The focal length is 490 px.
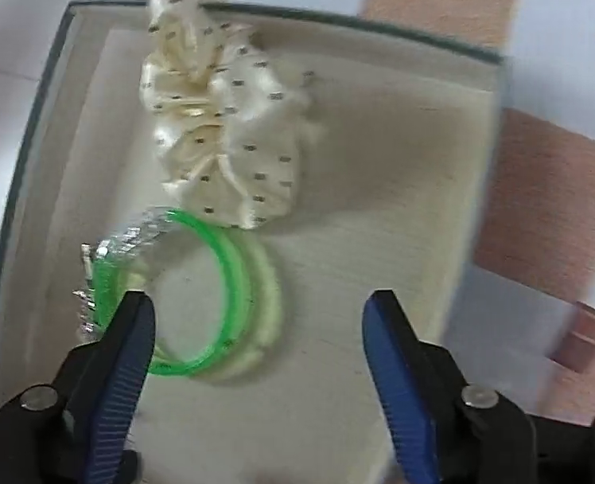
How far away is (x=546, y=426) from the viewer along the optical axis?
0.081 meters

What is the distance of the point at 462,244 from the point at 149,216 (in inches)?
5.59

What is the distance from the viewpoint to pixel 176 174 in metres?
0.199

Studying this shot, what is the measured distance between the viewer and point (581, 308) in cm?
17.2

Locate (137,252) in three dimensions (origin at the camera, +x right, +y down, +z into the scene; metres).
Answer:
(-0.077, 0.006, 0.230)

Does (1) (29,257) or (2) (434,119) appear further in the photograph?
(1) (29,257)

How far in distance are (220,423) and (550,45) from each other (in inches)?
8.67

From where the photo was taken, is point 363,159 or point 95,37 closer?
point 363,159

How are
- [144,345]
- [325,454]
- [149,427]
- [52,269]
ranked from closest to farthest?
[144,345] → [325,454] → [149,427] → [52,269]

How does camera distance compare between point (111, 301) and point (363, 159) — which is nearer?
point (363, 159)

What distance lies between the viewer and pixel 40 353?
0.832 ft

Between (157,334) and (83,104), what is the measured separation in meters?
0.132

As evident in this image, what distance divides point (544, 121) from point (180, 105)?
153 millimetres

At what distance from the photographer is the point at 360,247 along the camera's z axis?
19.7 cm

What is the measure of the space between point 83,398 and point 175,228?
0.148 metres

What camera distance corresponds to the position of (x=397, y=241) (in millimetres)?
193

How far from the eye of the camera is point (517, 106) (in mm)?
180

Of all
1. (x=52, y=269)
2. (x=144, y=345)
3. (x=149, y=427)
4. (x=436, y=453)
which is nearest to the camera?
(x=436, y=453)

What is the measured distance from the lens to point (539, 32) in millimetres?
175

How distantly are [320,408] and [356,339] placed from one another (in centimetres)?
3.5

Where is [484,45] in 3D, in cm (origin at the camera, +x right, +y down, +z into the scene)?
(8.0, -7.9, 18.3)

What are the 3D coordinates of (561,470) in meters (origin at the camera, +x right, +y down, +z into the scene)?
(0.048, 0.043, 0.073)

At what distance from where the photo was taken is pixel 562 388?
0.569ft
